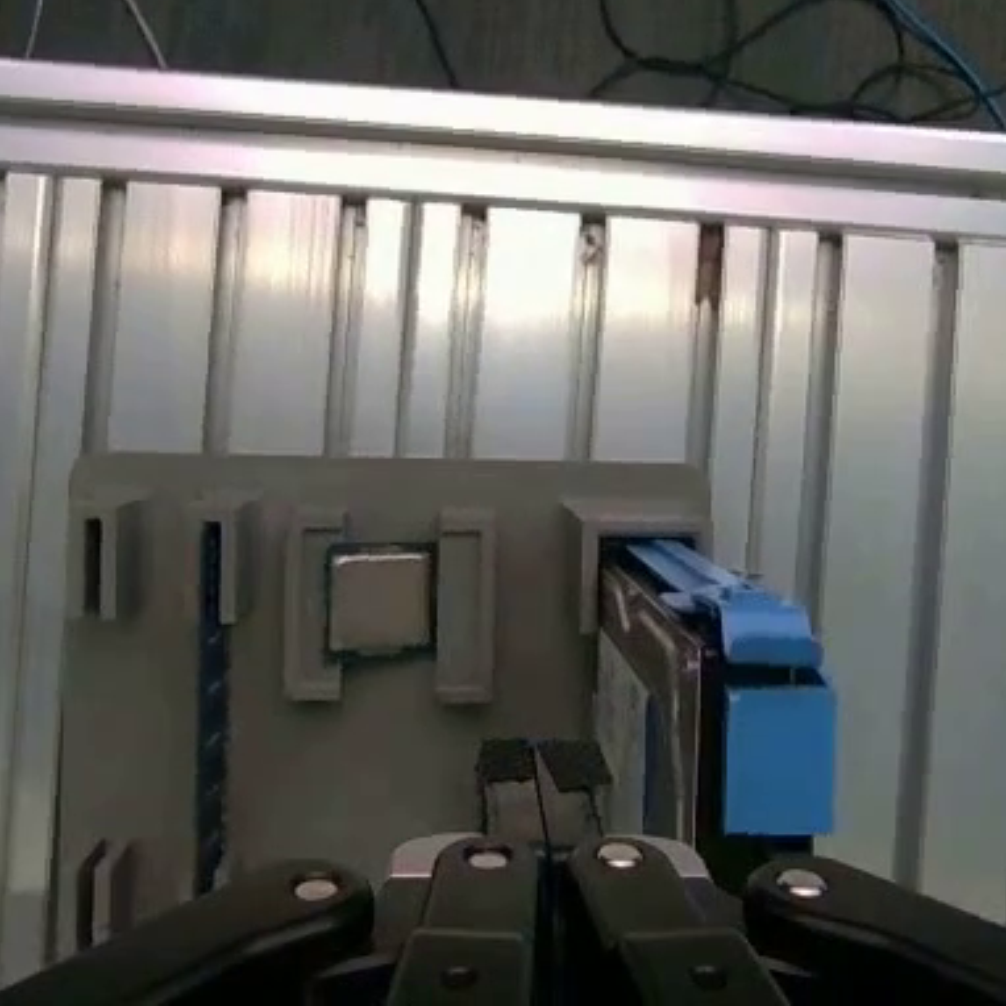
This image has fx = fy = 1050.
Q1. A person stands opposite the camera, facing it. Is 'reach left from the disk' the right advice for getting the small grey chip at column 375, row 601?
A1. no

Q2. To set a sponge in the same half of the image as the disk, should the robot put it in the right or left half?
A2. right

